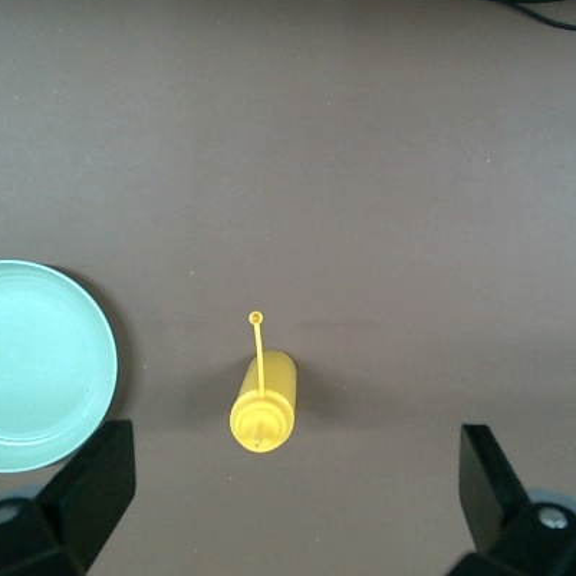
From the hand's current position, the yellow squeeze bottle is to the left.
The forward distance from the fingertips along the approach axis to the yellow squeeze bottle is 230 mm.
